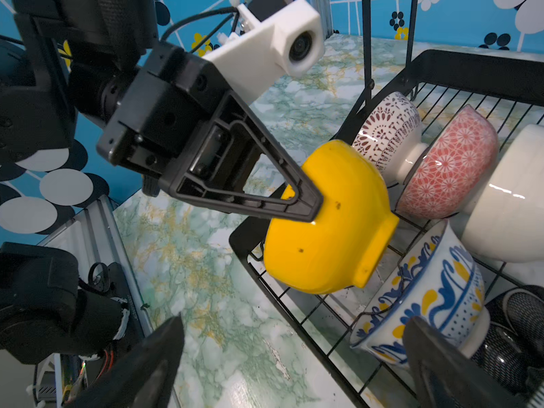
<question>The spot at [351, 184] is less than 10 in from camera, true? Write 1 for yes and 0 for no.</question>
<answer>1</answer>
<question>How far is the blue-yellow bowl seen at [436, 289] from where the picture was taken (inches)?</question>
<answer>Around 5.1 in.</answer>
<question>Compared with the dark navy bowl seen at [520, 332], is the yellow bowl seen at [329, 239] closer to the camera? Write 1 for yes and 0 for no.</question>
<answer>1</answer>
